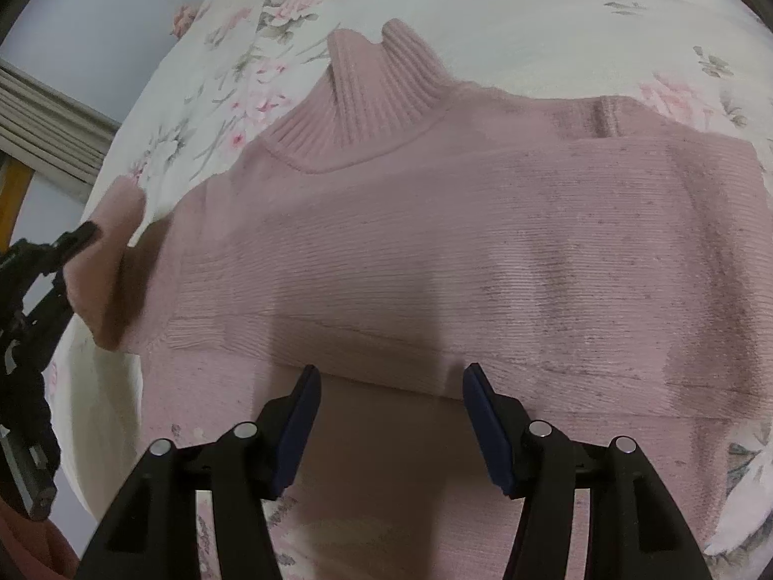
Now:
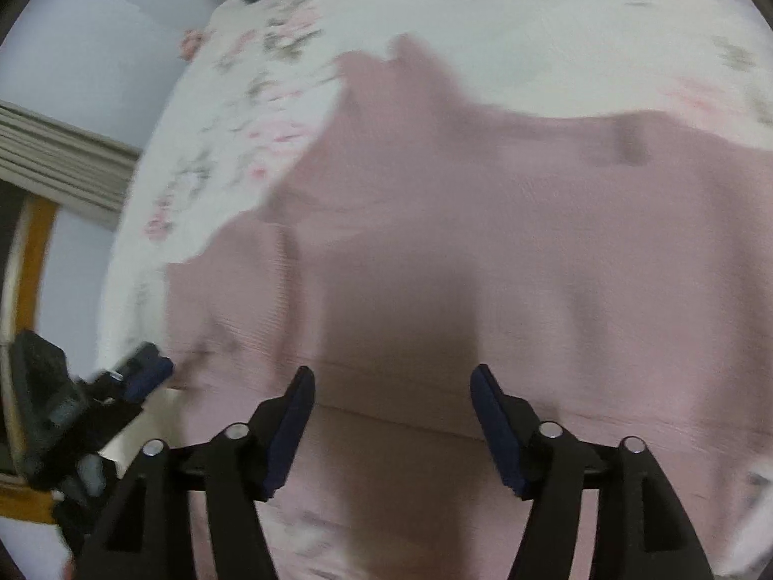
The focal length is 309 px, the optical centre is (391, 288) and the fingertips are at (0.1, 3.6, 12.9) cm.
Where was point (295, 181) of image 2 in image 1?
[271, 148]
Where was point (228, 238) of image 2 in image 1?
[198, 199]
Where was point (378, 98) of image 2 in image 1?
[362, 72]
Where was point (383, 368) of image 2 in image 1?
[341, 322]
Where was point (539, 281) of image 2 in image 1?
[507, 242]
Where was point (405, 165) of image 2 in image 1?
[381, 133]
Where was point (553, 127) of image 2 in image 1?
[528, 106]
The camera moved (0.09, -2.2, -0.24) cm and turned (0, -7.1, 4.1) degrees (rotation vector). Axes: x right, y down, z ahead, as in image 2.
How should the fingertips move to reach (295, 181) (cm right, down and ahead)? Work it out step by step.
Match in image 1: (271, 148)
Lens distortion: too large to triangulate
Depth by eye ≈ 20.9 cm
Right of the camera ≈ -7.1 cm
Down from the camera ≈ -7.9 cm
From the fingertips = (right, down, depth) - fingertips = (-7.1, -7.9, 20.9) - (0.1, 3.6, 12.9) = (-7.2, -11.5, 8.0) cm
Between the fingers? no
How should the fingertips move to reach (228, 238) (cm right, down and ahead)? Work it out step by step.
Match in image 1: (198, 199)
Lens distortion: too large to triangulate
Depth by eye ≈ 27.1 cm
Right of the camera ≈ -16.1 cm
Down from the camera ≈ -4.9 cm
From the fingertips = (right, down, depth) - fingertips = (-16.1, -4.9, 27.1) - (0.1, 3.6, 12.9) = (-16.2, -8.5, 14.2) cm
Between the fingers? no
